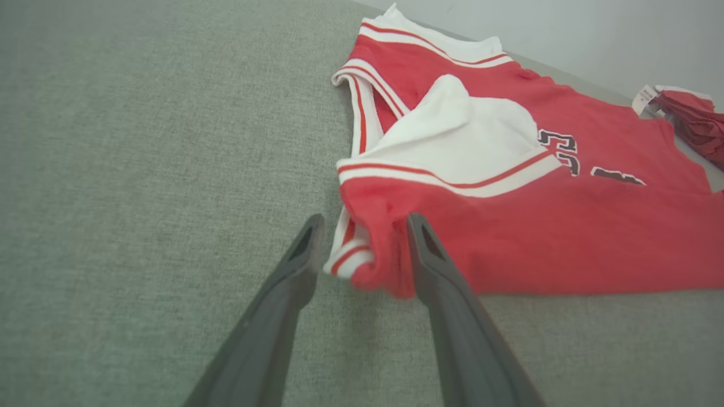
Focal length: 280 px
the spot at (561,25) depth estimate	54 cm.
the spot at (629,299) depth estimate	18 cm.
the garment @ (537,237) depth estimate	16 cm.
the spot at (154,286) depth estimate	11 cm.
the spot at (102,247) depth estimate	11 cm.
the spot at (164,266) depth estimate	11 cm.
